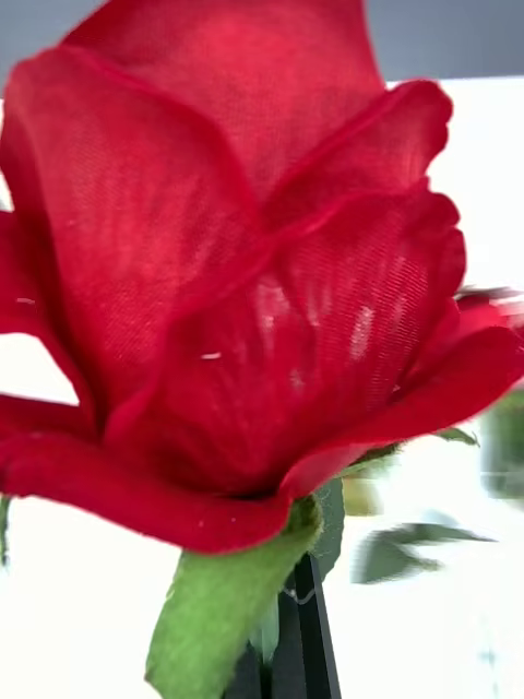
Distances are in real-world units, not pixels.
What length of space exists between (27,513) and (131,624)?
100mm

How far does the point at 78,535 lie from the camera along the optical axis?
286 millimetres

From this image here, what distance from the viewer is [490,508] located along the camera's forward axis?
298 millimetres

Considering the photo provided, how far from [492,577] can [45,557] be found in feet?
0.994

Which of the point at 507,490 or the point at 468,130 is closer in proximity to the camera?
the point at 507,490

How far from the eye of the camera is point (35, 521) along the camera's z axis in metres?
0.286

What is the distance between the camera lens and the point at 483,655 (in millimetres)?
281

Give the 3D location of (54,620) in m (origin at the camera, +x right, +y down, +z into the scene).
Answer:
(-0.132, 0.176, 0.277)

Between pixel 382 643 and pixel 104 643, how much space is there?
0.182 m

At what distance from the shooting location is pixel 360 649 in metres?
0.279

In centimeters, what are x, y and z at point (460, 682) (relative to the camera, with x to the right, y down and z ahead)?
(13.3, 21.7, 27.8)

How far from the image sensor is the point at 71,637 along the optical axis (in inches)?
10.86

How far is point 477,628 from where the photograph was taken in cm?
28.4

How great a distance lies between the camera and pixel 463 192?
1.114 ft

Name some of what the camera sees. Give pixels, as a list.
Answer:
- silky red rose [239, 284]

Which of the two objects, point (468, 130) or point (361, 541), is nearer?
point (361, 541)
